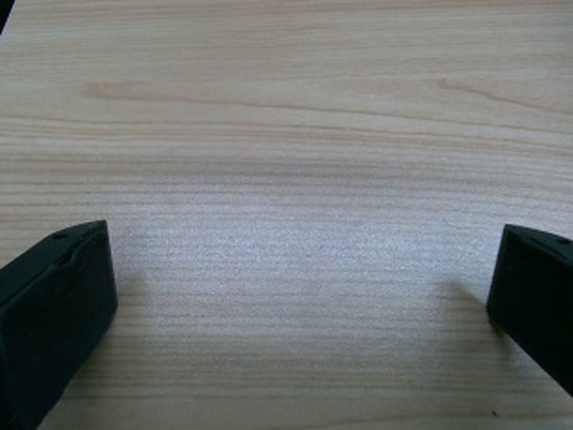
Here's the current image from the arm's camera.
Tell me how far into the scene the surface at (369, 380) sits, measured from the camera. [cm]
approximately 8.9 centimetres
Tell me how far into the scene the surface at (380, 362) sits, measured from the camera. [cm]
approximately 9.1 centimetres
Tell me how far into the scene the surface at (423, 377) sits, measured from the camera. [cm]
approximately 9.0 centimetres
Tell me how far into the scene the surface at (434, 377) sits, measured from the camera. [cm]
approximately 9.0 centimetres
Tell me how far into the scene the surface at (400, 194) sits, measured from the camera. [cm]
approximately 11.1 centimetres
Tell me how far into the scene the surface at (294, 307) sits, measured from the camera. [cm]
approximately 9.6 centimetres
